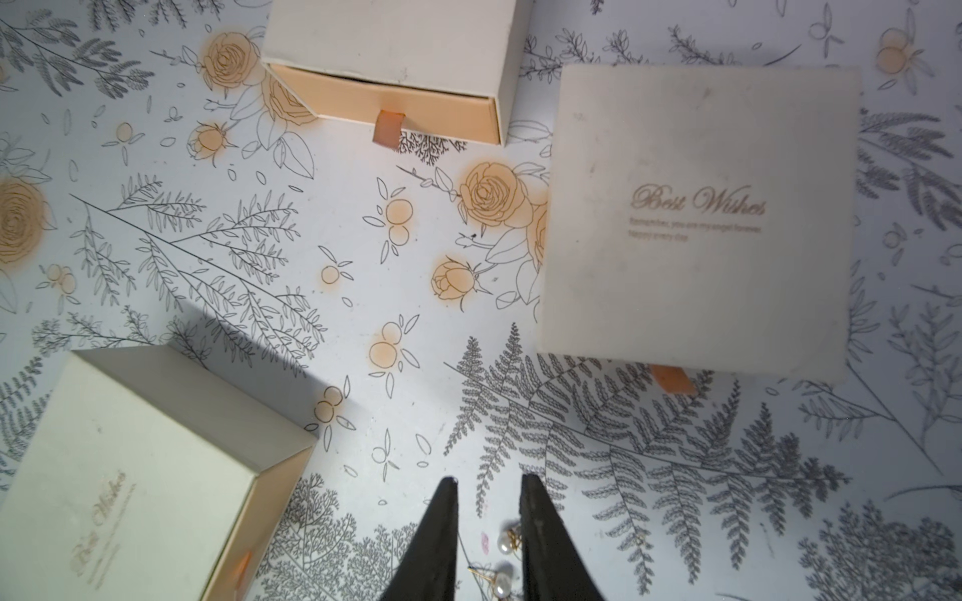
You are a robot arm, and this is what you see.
> In the photo, does the floral cloth at (365,250) sit to the right or to the left of the fingertips?
left
> Which horizontal direction in the frame should the gripper slide to get away from the cream box at (130,469)?
right
> in the photo, does the cream box at (130,469) have to go down or up to get to the floral cloth at (365,250)?
up
